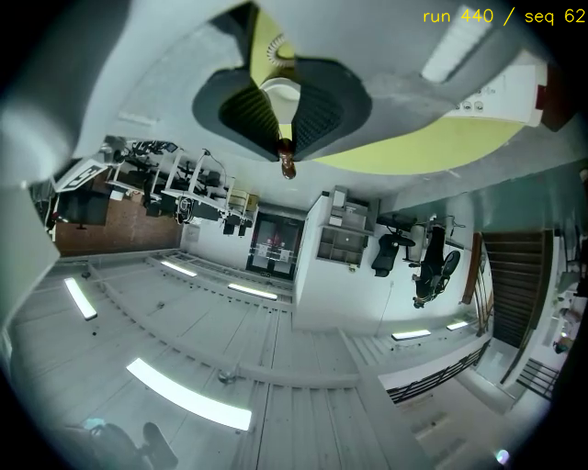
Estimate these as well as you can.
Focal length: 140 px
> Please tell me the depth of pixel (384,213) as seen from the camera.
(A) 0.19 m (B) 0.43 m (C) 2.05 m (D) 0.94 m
C
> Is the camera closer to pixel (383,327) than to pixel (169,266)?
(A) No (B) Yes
B
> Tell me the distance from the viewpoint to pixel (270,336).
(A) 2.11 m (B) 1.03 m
A
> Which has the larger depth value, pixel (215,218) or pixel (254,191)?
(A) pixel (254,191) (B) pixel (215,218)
A
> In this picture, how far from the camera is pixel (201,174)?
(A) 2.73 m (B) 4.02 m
A
